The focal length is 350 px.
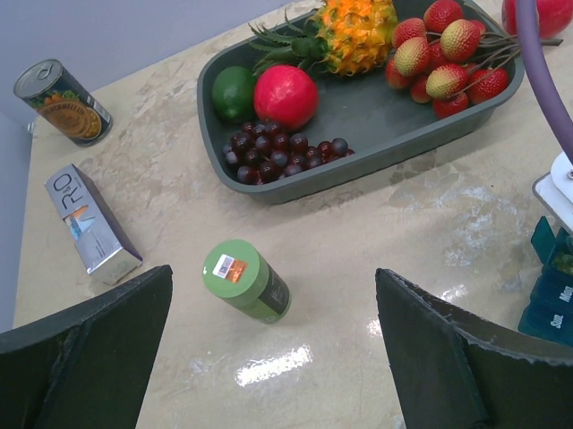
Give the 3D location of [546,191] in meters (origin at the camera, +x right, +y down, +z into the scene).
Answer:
(0.146, -0.015, 0.199)

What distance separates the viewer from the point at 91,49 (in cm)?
57.5

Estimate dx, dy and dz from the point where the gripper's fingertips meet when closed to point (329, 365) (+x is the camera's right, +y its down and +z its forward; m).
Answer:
(0.044, 0.115, 0.178)

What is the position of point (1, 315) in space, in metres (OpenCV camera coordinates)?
(-0.368, 0.124, 0.436)

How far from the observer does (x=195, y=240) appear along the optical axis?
42.4 cm

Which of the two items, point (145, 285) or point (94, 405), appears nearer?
point (94, 405)

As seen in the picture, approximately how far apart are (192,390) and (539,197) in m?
0.338

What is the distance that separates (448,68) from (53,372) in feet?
1.317

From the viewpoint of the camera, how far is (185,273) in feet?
1.335

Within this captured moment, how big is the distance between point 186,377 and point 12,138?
547 mm

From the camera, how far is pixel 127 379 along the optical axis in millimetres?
106

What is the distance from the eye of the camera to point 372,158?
367 millimetres

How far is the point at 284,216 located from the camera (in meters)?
0.411

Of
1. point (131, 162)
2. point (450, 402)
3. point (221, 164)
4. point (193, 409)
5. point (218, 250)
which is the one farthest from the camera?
point (131, 162)

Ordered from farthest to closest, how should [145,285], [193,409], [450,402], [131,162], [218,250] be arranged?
[131,162] > [193,409] > [218,250] > [145,285] > [450,402]

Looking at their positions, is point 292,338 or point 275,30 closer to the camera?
point 292,338

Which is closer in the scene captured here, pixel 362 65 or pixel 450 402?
pixel 450 402

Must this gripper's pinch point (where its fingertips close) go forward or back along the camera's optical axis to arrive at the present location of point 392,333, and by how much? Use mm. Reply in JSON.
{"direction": "back", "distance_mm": 24}

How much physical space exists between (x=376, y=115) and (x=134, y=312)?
0.401 meters

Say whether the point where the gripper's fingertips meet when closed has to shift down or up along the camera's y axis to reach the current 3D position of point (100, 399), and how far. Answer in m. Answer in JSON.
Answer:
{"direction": "down", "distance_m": 0.024}

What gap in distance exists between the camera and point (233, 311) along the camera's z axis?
0.372 meters

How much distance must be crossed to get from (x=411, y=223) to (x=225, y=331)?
0.227m

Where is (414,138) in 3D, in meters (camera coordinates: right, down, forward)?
(0.122, -0.078, 0.347)

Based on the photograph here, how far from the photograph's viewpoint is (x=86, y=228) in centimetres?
42.2

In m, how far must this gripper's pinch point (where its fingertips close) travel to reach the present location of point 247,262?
0.131

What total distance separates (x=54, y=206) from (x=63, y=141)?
133 mm

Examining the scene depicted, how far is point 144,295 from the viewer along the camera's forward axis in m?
0.118
